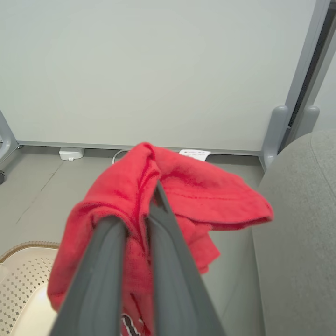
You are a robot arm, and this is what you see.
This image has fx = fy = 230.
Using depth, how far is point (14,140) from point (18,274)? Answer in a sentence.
distance from point (14,140) to point (18,274) is roughly 0.593m
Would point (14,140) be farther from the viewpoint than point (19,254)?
Yes
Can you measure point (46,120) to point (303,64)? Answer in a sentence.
Going straight from point (46,120) to point (303,64) covers 0.783m.
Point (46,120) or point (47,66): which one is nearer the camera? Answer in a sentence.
When point (46,120) and point (47,66) are compared by distance to the camera, the closer is point (47,66).
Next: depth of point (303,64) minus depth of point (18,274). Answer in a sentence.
The camera's distance to point (303,64) is greater than its distance to point (18,274) by 0.147m.
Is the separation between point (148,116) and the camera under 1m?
Yes
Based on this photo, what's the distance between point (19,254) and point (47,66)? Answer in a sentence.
Point (19,254) and point (47,66) are 0.525m apart.
